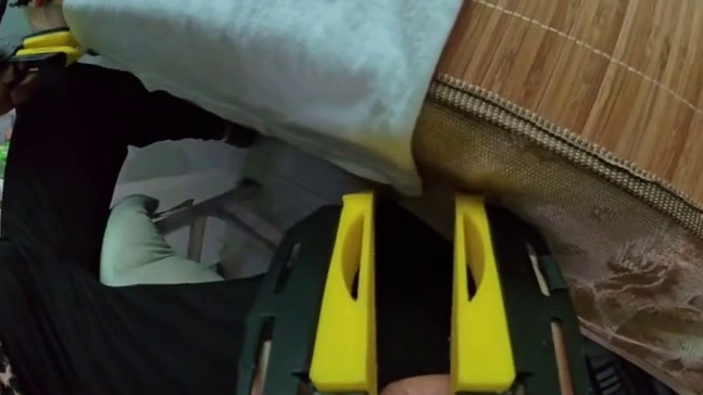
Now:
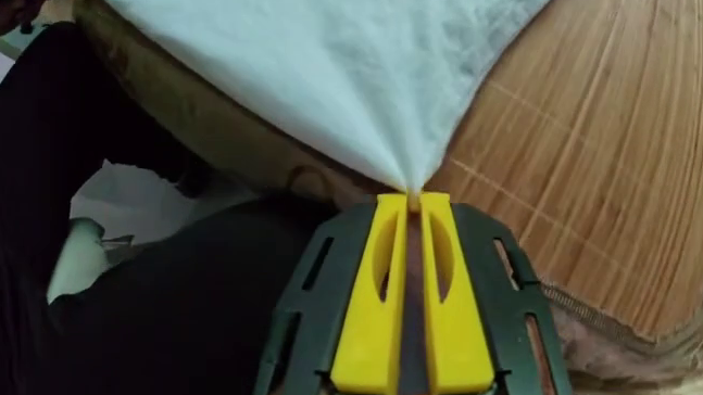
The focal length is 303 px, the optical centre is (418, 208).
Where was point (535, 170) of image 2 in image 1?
[598, 0]
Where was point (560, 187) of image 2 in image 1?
[642, 23]
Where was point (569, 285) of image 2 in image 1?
[676, 181]
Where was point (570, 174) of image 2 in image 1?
[654, 5]
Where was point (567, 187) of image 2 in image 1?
[653, 23]
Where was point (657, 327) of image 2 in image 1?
out of view
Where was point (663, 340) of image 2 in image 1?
out of view
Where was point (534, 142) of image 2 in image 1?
out of view
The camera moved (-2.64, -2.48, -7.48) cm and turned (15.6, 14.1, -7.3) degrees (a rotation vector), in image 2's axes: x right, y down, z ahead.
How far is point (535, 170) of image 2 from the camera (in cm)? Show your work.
In image 1: (598, 0)
Lens distortion: too large to triangulate
Estimated depth ≈ 22.5 cm
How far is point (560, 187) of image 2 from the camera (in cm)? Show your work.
In image 1: (642, 23)
Lens distortion: too large to triangulate
Estimated depth ≈ 22.3 cm
